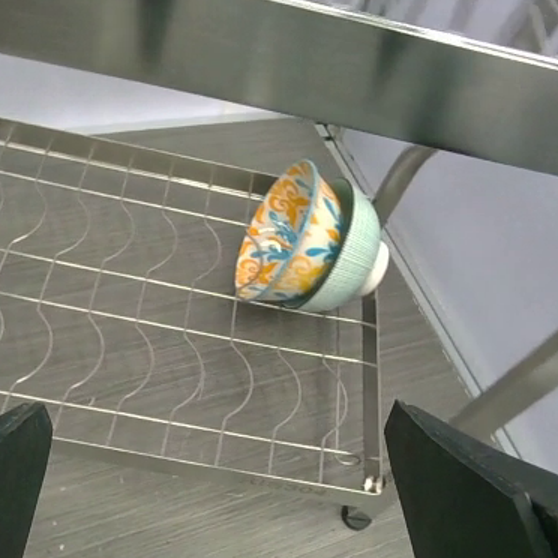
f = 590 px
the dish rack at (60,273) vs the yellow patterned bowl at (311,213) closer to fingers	yellow patterned bowl
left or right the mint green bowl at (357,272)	right
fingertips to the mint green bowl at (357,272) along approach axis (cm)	23
